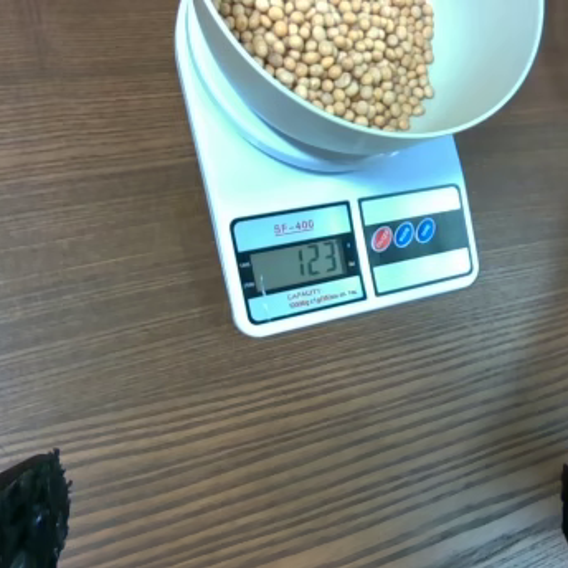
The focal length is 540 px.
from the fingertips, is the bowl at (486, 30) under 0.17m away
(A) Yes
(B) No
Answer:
B
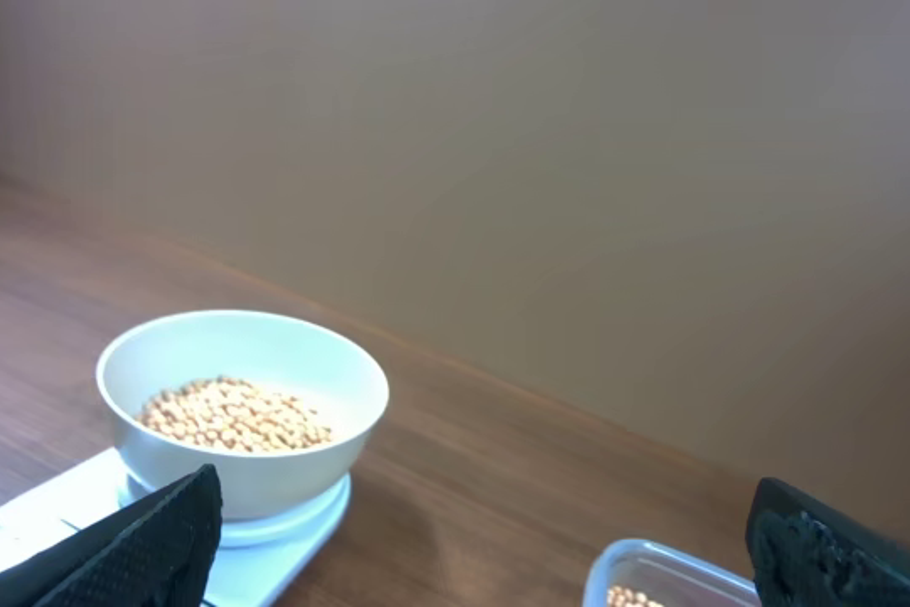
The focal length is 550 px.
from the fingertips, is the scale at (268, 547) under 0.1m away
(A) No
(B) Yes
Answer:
A
